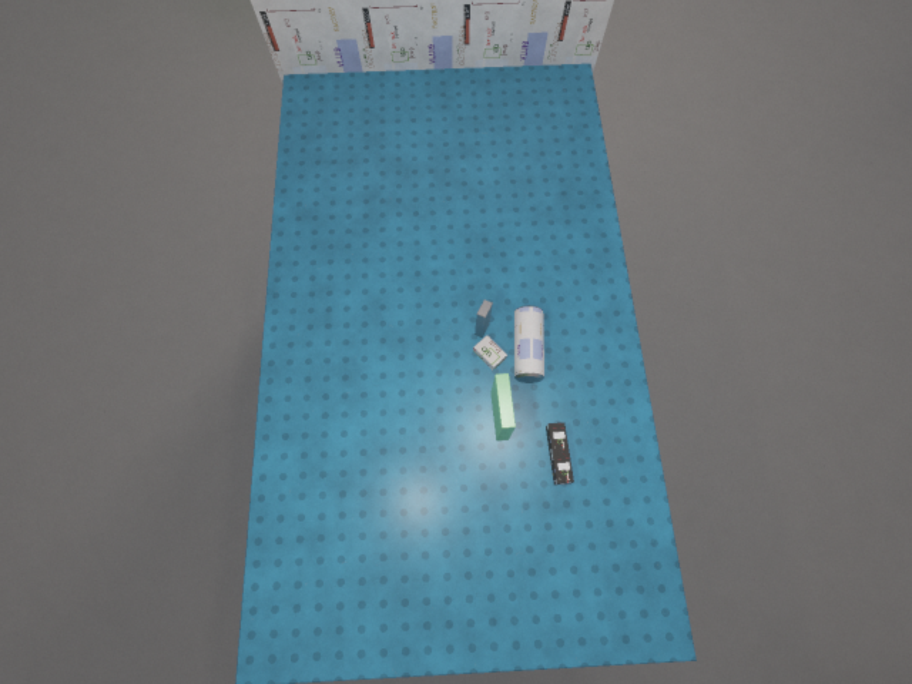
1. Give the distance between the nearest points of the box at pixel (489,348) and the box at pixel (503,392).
About 1.6 inches.
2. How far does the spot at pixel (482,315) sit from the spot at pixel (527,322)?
About 3.8 inches.
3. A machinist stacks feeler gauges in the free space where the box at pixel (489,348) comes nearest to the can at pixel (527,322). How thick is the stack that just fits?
About 0.5 inches.
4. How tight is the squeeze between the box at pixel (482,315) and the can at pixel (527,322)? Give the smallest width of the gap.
About 1.8 inches.
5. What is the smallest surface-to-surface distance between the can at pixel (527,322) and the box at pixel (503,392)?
About 1.1 inches.
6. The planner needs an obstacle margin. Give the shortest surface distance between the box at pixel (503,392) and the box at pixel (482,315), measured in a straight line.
About 4.2 inches.
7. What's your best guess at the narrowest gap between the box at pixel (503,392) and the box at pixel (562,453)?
About 2.7 inches.
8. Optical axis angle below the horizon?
About 70°.
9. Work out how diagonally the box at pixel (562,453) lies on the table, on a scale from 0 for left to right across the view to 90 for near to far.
About 85°.
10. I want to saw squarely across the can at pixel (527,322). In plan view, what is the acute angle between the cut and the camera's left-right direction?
About 2°.
